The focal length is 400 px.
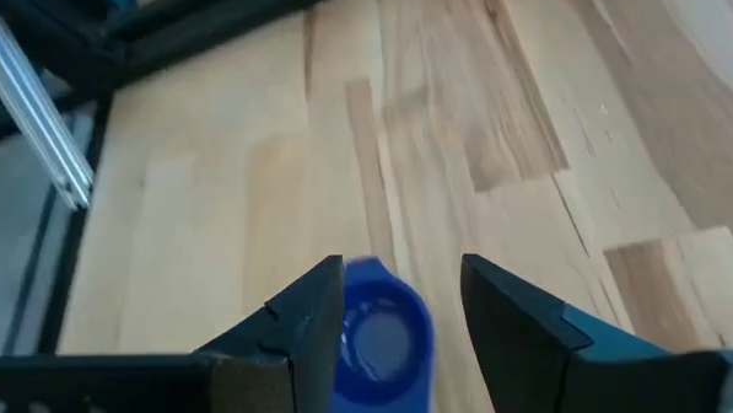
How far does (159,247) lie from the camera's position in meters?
0.261

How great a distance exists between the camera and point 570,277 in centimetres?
16.6

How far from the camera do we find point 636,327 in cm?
15.0

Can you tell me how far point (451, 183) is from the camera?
0.663 feet

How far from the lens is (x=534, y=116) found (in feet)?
0.656

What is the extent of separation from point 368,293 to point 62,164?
26.5 cm

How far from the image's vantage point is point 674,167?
167 millimetres

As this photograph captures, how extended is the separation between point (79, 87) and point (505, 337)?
1.286 feet

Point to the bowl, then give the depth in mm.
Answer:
(381,347), 178 mm

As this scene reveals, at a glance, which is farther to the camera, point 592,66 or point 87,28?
point 87,28

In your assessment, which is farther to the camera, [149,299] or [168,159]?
[168,159]

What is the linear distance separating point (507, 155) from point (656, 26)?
0.320ft

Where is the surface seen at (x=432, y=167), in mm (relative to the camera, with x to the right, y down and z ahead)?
(35, -20, 210)

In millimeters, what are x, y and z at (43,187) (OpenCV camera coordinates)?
(-275, -16, 336)

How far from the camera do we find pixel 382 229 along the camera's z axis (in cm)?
20.6

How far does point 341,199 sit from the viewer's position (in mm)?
223

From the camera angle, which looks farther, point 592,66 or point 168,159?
point 168,159

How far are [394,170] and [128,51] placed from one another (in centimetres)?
28.4
